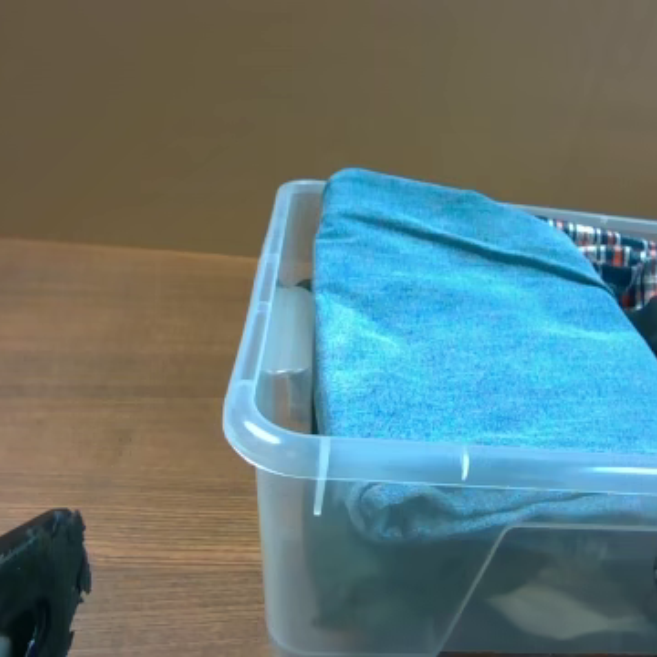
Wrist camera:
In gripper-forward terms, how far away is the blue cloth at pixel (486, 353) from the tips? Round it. 18 cm
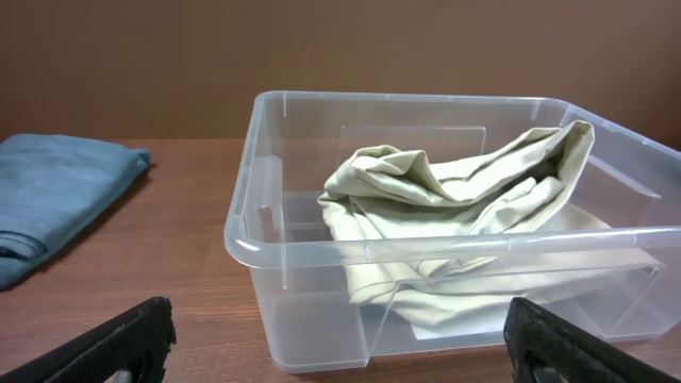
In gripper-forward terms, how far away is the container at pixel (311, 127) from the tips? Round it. 33 cm
